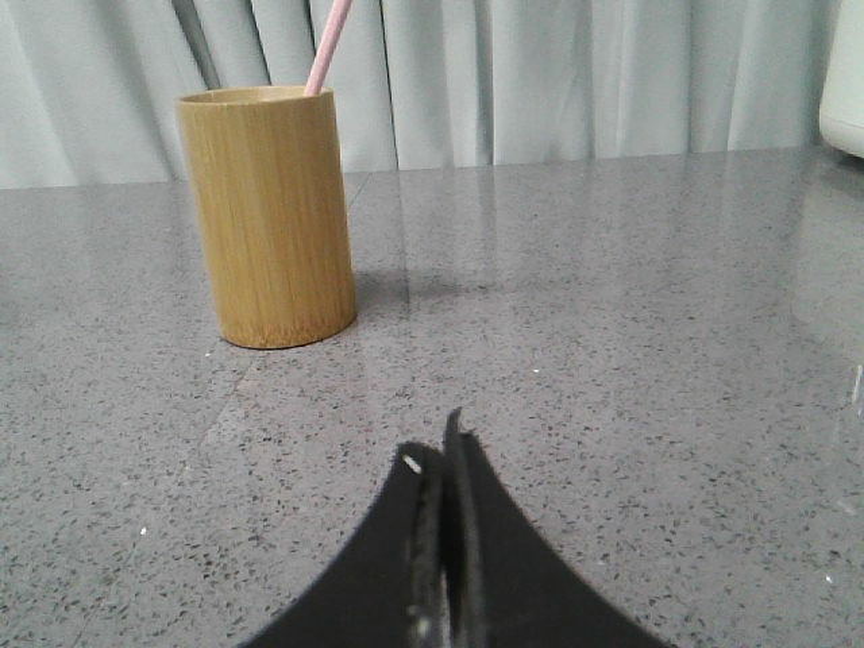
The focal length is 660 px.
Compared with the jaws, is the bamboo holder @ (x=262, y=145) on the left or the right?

Left, judging by the image.

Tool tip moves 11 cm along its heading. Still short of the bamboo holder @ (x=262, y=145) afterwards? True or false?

True

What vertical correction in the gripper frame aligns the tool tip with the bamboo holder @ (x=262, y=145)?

Shift 3.2 cm up.

